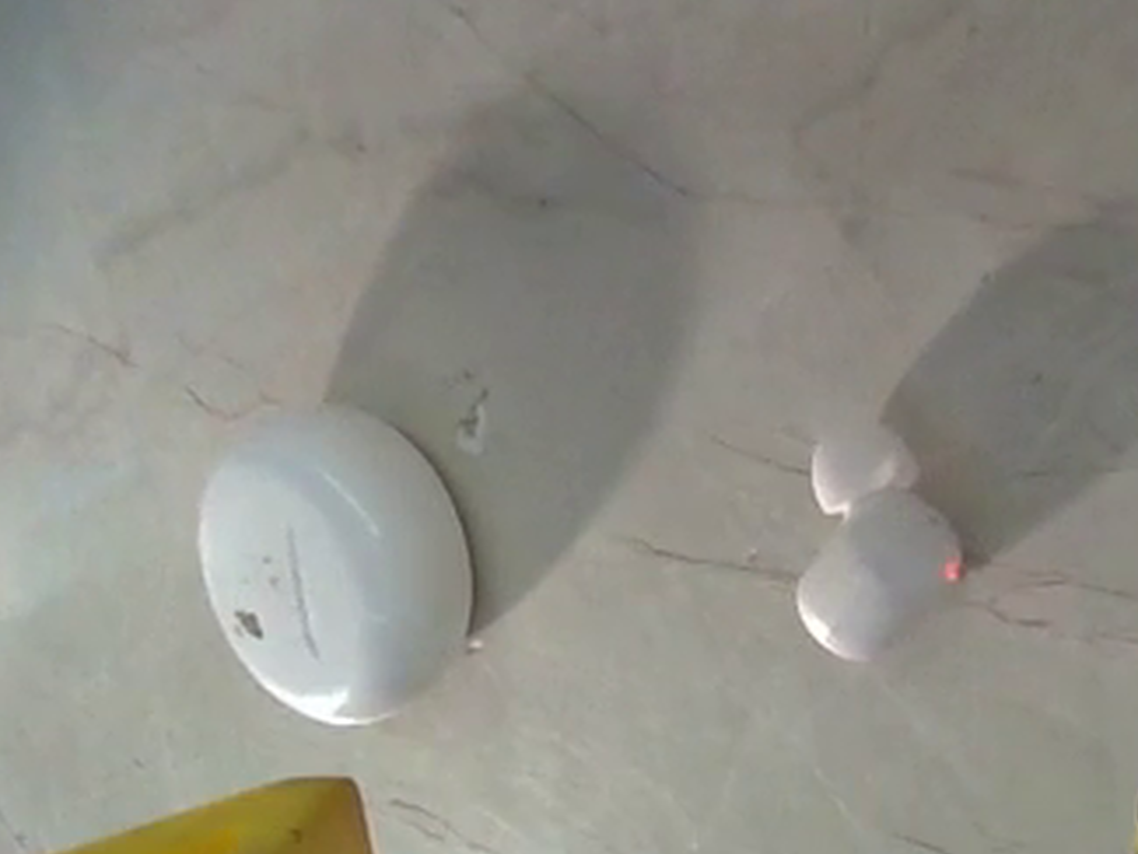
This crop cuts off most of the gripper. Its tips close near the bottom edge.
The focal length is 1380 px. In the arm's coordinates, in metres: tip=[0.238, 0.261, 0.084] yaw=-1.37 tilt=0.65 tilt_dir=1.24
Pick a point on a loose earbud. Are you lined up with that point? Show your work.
Loose earbud: pixel (870, 554)
Where the gripper would land, going straight down: (1103, 560)
Gap right in the picture ≈ -0.023 m
Gap up in the picture ≈ 0.001 m
Picture right, in the arm's axes = (cos(yaw), sin(yaw)) = (cos(-1.37), sin(-1.37)) = (0.199, -0.980)
Picture up, in the arm's axes = (-sin(yaw), cos(yaw)) = (0.980, 0.199)
Move = gap right × picture right + gap up × picture up = -0.023 × (0.199, -0.980) + 0.001 × (0.980, 0.199) = (-0.004, 0.023) m
Target = tip + move = (0.238, 0.261) + (-0.004, 0.023) = (0.234, 0.284) m
Length of the move = √((-0.004)² + 0.023²) = 0.023 m
Lined up (within 0.02 m)? 0.023 ≥ 0.02, so no
